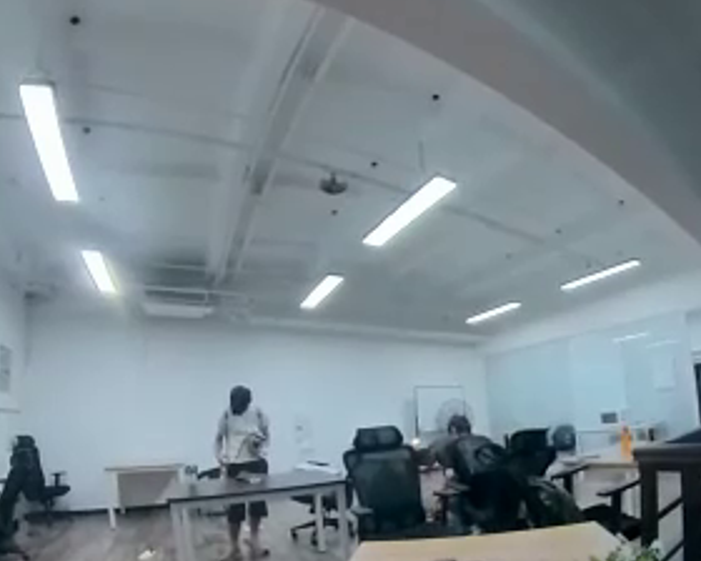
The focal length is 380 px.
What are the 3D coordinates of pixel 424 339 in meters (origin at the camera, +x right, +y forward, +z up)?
(1.183, 6.067, -0.944)

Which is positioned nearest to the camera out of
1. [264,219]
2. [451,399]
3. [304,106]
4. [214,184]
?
[304,106]

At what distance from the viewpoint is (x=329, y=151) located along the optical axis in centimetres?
361.6

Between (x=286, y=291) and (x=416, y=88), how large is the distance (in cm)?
352.9

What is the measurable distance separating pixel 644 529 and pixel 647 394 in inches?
177.71

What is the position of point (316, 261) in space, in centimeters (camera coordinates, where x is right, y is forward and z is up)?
(-48.5, 568.1, 27.2)

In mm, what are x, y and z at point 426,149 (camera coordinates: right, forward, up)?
(665, 3542, 1248)

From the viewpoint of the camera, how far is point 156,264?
17.441 feet

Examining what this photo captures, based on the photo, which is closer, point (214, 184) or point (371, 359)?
point (214, 184)

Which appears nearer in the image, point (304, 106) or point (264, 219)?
point (304, 106)

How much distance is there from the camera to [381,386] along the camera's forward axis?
5743 millimetres

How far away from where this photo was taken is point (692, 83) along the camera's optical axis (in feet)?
7.133

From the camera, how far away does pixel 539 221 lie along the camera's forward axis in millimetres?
4594

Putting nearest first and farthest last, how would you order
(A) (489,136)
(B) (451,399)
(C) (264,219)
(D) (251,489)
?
(D) (251,489) → (A) (489,136) → (C) (264,219) → (B) (451,399)

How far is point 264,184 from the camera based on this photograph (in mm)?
3822

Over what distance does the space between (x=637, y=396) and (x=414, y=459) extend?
3.839 metres

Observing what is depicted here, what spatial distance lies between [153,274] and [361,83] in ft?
12.869

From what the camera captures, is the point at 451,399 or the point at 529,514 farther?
the point at 451,399

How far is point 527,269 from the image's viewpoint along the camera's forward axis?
5745 mm

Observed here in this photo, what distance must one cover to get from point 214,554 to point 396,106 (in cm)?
416.1

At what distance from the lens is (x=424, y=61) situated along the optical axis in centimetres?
264.9

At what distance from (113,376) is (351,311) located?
3461mm

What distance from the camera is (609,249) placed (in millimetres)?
4774
